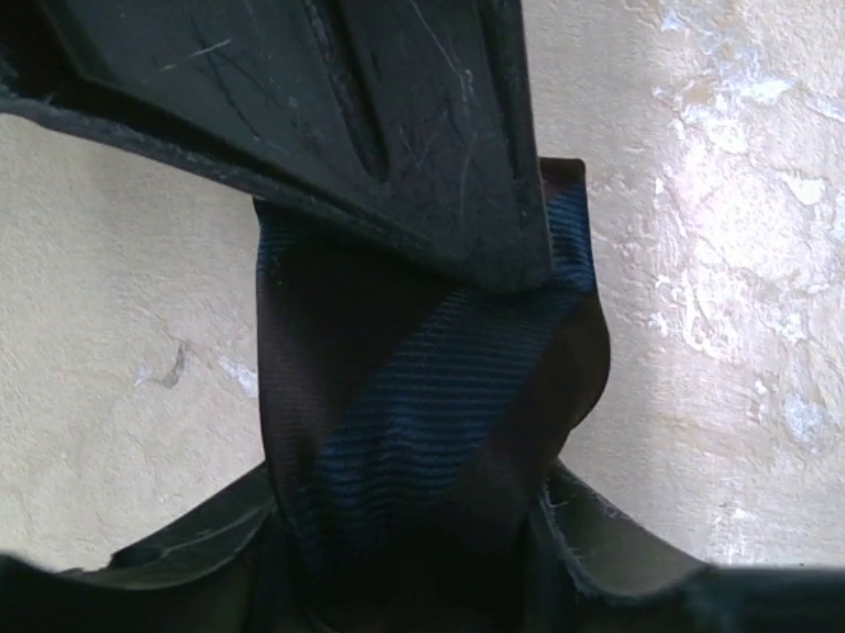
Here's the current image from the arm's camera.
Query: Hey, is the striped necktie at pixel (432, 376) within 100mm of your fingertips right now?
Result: Yep
